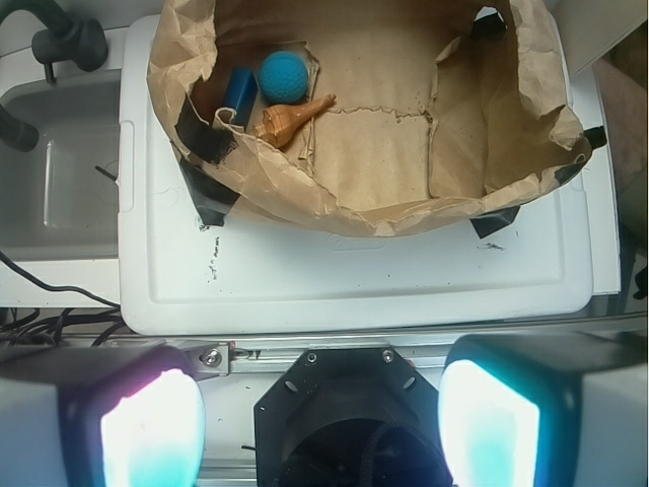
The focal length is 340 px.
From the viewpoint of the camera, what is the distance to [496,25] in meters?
0.262

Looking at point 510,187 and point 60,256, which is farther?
point 60,256

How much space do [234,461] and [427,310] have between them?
209 mm

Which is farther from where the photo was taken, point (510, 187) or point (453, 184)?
point (453, 184)

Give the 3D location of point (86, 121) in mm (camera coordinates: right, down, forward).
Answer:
(-226, -130, 326)

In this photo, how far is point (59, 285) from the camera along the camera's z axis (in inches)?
11.69

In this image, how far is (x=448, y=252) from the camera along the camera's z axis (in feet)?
0.925

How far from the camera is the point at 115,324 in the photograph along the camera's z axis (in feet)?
0.971

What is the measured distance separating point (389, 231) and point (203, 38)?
0.156 m

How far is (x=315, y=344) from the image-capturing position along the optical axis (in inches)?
10.94

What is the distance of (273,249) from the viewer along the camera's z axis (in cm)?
28.7

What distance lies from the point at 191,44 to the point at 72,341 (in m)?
0.280

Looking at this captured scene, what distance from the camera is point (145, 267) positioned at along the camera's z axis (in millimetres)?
289

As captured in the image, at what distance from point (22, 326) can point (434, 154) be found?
0.415 m

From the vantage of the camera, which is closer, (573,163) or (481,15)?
(573,163)

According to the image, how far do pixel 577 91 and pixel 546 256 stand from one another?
0.159 metres

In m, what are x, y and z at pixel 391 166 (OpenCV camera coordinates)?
(0.072, -0.070, 0.288)

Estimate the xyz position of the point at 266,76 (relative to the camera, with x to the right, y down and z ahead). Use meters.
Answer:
(-0.033, -0.135, 0.260)

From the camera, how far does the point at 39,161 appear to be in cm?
33.2

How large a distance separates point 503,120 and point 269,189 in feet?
0.617

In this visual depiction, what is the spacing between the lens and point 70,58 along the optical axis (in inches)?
11.60
